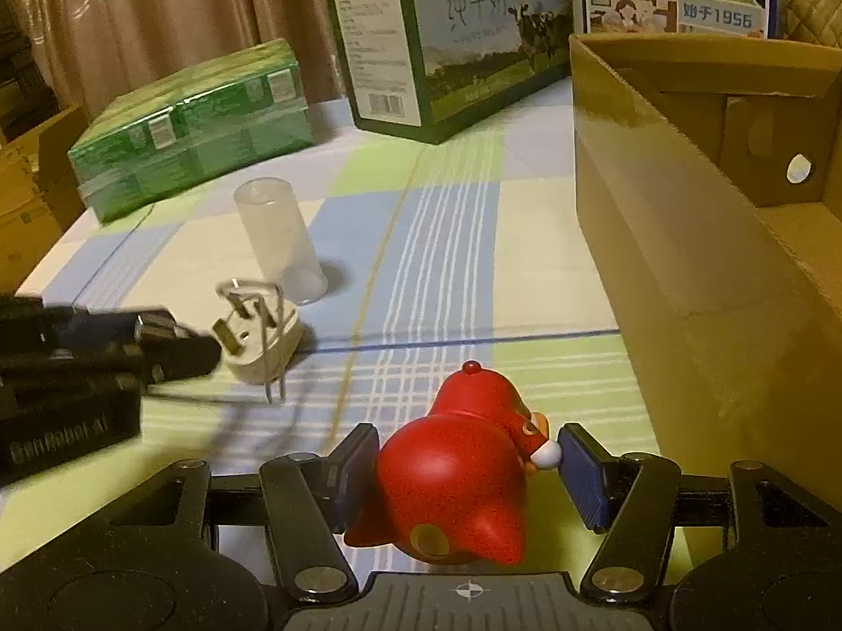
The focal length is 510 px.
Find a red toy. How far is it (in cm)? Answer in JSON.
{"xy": [449, 499], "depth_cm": 11.1}
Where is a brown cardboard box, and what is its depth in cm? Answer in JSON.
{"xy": [765, 300], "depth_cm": 9.8}
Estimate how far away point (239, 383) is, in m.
0.265
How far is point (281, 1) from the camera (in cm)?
114.6
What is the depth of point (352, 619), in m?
0.050
